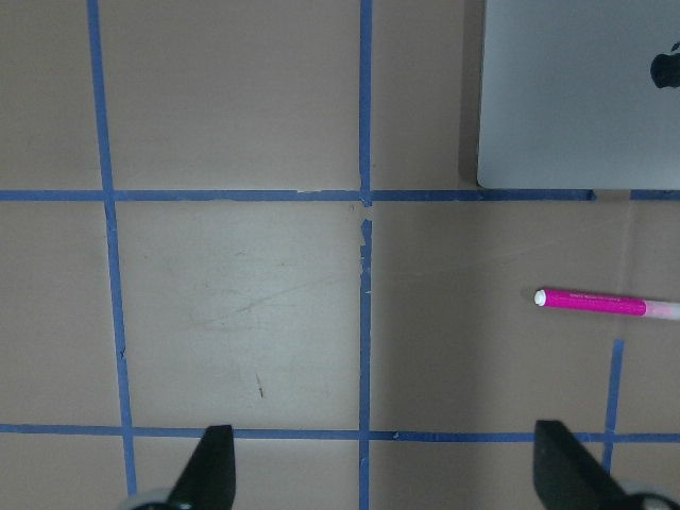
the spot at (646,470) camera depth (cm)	49
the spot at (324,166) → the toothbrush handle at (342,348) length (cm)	not found
